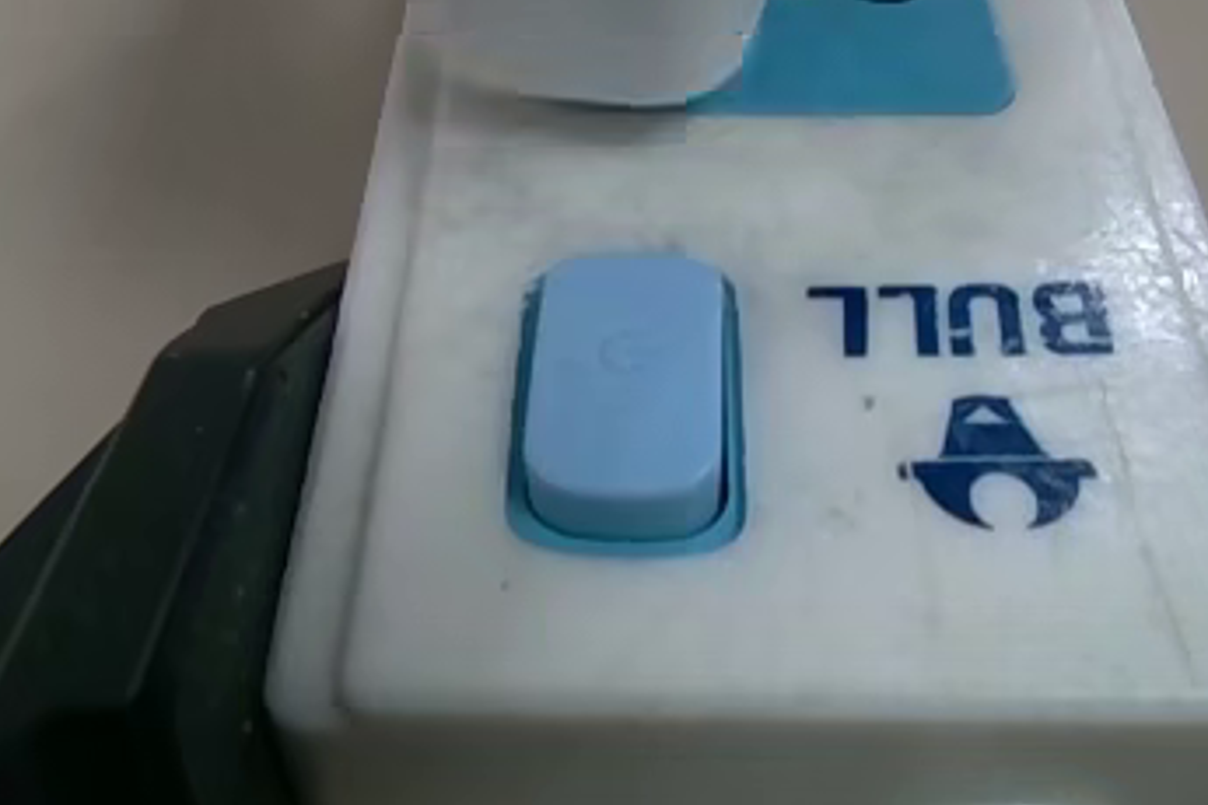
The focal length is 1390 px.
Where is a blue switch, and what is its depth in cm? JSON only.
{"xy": [625, 432], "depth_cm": 7.6}
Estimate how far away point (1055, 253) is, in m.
0.090
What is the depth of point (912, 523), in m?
0.075
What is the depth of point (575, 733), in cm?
6.9
